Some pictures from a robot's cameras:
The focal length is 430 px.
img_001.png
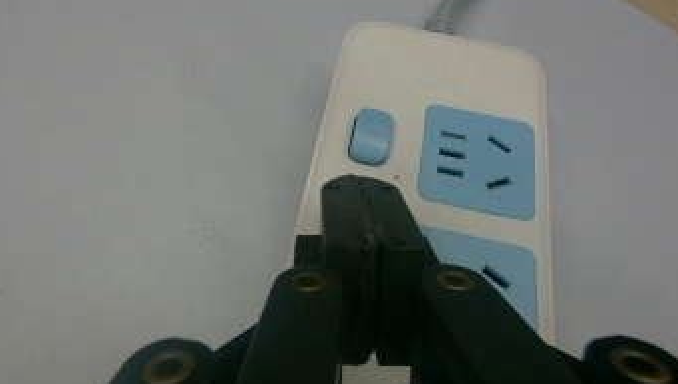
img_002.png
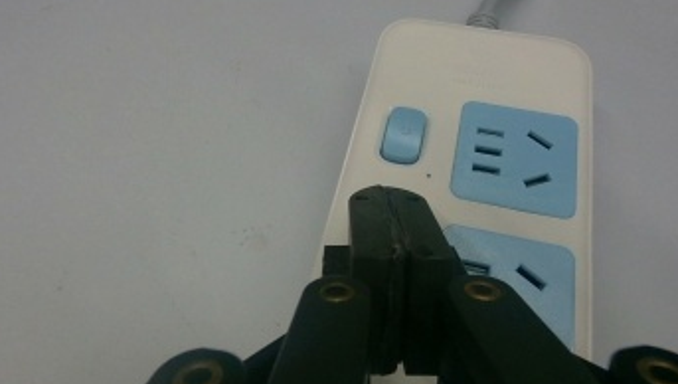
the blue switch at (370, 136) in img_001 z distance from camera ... 12.9 centimeters
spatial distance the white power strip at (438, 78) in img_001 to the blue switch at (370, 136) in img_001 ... 3.4 centimeters
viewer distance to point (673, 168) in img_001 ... 17.1 centimeters
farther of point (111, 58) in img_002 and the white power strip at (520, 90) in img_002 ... Point (111, 58) in img_002
